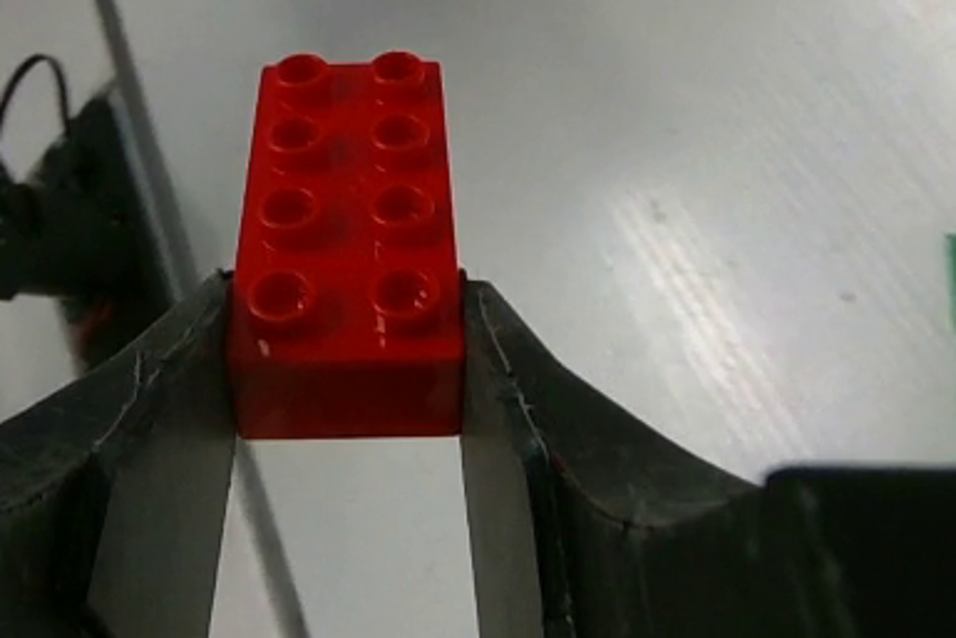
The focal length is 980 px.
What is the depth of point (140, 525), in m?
0.090
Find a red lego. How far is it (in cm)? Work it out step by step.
Pixel: (346, 336)
Opposite edges: (239, 248), (452, 243)
Apparent span = √((452 - 239)² + (248 - 243)²) = 213 px
Real span ≈ 3.0 cm
Depth = focal length · real span / apparent span = 980 · 3.0 / 213 = 13.8 cm
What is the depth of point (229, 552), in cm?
48.0
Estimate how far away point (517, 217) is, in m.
0.417
